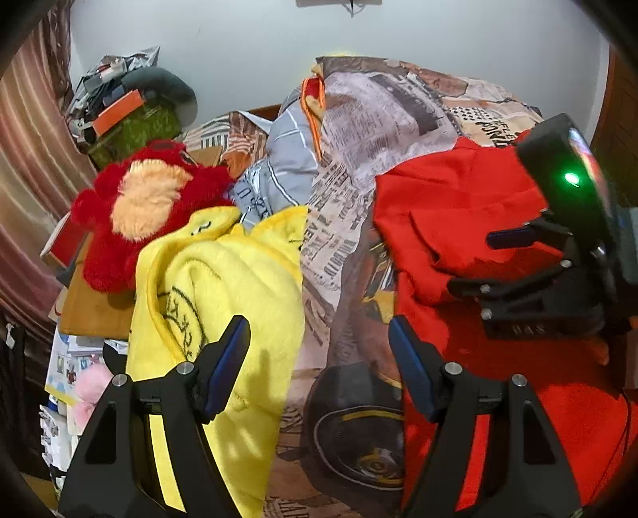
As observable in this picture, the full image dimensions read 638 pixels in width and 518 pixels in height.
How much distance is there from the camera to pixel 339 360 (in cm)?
19.0

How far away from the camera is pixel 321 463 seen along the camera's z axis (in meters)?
0.12

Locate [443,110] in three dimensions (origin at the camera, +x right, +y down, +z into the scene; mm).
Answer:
(267, -315, 406)

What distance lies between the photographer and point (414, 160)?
1.027 feet

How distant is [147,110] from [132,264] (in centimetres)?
119.2

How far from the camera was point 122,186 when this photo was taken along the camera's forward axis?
0.27 meters

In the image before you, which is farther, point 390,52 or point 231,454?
point 390,52

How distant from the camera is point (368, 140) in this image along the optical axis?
1.208 ft

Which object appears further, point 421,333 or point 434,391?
point 421,333

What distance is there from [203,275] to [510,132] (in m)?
0.60

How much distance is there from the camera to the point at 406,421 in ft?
0.44

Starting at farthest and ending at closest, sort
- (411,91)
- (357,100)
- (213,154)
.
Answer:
1. (213,154)
2. (411,91)
3. (357,100)

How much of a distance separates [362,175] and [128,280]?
38.9cm

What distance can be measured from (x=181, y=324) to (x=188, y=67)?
4.977 feet

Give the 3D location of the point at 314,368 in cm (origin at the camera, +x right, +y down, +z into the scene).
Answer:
(-0.4, 8.2, 16.6)

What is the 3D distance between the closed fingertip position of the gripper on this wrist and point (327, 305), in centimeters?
10.4

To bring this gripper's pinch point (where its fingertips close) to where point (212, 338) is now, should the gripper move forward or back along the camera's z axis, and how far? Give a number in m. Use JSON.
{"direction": "forward", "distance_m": 0.032}

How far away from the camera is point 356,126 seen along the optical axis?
0.36 metres

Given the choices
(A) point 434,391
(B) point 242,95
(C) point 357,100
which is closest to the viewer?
(A) point 434,391

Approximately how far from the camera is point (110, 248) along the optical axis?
24.4cm

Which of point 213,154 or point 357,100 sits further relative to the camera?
point 213,154

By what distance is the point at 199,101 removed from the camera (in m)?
1.13

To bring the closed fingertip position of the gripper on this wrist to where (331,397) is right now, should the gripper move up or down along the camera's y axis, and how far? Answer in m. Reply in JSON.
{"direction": "down", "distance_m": 0.069}

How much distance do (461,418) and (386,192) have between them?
28.8cm

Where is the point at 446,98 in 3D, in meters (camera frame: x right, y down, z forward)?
(0.311, -0.388, 0.445)

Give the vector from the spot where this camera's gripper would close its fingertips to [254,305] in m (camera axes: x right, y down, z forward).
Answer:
(-0.048, 0.002, 0.047)

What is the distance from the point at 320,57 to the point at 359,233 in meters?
0.46
